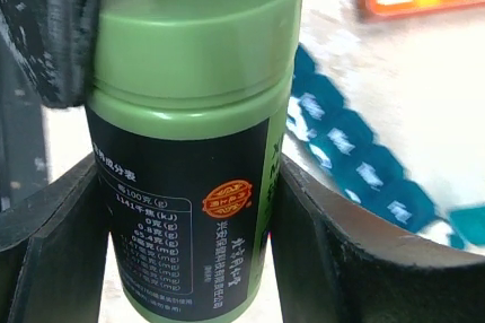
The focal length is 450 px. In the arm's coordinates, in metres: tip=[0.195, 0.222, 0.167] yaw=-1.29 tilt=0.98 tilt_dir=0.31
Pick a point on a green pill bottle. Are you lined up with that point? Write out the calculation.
Green pill bottle: pixel (187, 102)
Where the gripper would land, going straight down: (190, 159)
Offset right in the picture ~ 0.002 m
Offset up in the picture ~ 0.012 m
Picture right, in the arm's axes = (cos(yaw), sin(yaw)) = (cos(-1.29), sin(-1.29)) = (0.277, -0.961)
Picture up, in the arm's axes = (-sin(yaw), cos(yaw)) = (0.961, 0.277)
Move = offset right * picture right + offset up * picture up = 0.002 * (0.277, -0.961) + 0.012 * (0.961, 0.277) = (0.012, 0.001) m
New position = tip + move = (0.195, 0.222) + (0.012, 0.001) = (0.207, 0.223) m
Distance to move = sqrt(0.012**2 + 0.001**2) = 0.012 m
Lined up (within 0.02 m)? 0.012 < 0.02, so yes
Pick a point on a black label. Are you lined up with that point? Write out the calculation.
Black label: pixel (182, 198)
Where the gripper would land, going straight down: (190, 159)
Offset right in the picture ~ 0.001 m
Offset up in the picture ~ -0.008 m
Picture right, in the arm's axes = (cos(yaw), sin(yaw)) = (cos(-1.29), sin(-1.29)) = (0.277, -0.961)
Picture up, in the arm's axes = (-sin(yaw), cos(yaw)) = (0.961, 0.277)
Move = offset right * picture right + offset up * picture up = 0.001 * (0.277, -0.961) + (-0.008) * (0.961, 0.277) = (-0.007, -0.003) m
New position = tip + move = (0.195, 0.222) + (-0.007, -0.003) = (0.188, 0.219) m
Distance to move = sqrt((-0.007)**2 + (-0.003)**2) = 0.008 m
Lined up (within 0.02 m)? 0.008 < 0.02, so yes
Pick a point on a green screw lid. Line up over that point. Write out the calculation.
Green screw lid: pixel (172, 43)
Where the gripper would land, going straight down: (190, 159)
Offset right in the picture ~ 0.001 m
Offset up in the picture ~ 0.021 m
Picture right, in the arm's axes = (cos(yaw), sin(yaw)) = (cos(-1.29), sin(-1.29)) = (0.277, -0.961)
Picture up, in the arm's axes = (-sin(yaw), cos(yaw)) = (0.961, 0.277)
Move = offset right * picture right + offset up * picture up = 0.001 * (0.277, -0.961) + 0.021 * (0.961, 0.277) = (0.020, 0.005) m
New position = tip + move = (0.195, 0.222) + (0.020, 0.005) = (0.215, 0.227) m
Distance to move = sqrt(0.020**2 + 0.005**2) = 0.021 m
Lined up before moving (within 0.02 m)? 0.021 >= 0.02, so no
